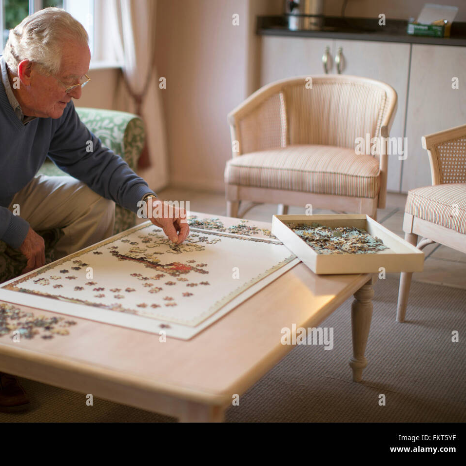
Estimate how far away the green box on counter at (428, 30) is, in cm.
378.5
